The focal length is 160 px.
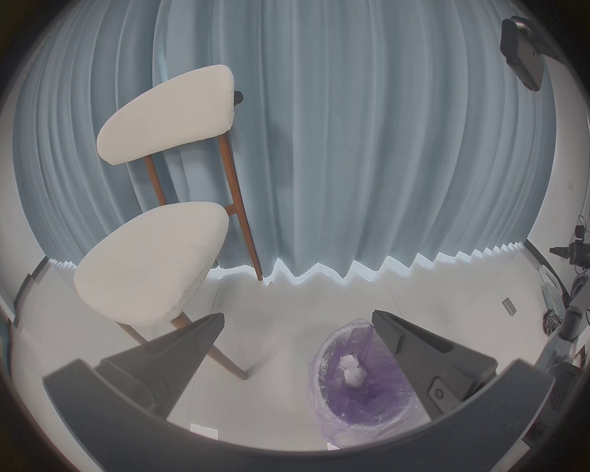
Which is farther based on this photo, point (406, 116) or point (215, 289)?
point (215, 289)

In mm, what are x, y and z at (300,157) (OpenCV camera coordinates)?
(16, -223, 418)

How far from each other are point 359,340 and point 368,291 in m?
0.399

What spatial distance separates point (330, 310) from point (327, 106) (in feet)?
2.389

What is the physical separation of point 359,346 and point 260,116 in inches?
27.47

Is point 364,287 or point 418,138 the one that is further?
point 364,287

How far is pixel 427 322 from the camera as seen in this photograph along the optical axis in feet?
1.633

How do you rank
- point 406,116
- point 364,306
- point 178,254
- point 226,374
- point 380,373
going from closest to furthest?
point 178,254
point 380,373
point 406,116
point 226,374
point 364,306

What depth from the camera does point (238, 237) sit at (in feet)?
2.152

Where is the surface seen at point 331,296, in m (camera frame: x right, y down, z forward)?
(0.156, 0.258, 0.657)

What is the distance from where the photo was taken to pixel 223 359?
282 mm

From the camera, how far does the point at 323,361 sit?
0.263 meters

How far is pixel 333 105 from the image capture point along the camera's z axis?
38.4cm

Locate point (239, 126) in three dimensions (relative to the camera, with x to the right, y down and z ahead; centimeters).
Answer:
(-15.1, -30.0, 36.7)

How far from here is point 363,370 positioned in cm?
33.7

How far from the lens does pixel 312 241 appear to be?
67.0 cm

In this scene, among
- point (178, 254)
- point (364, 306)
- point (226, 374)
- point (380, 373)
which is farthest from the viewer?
point (364, 306)

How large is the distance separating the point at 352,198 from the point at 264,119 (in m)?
0.383

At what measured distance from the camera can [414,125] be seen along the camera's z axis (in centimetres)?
34.4

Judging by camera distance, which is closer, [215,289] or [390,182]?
[390,182]

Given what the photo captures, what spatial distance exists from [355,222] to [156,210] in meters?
0.637

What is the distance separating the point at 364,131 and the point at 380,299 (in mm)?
649

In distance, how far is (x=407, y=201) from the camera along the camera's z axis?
48.8cm
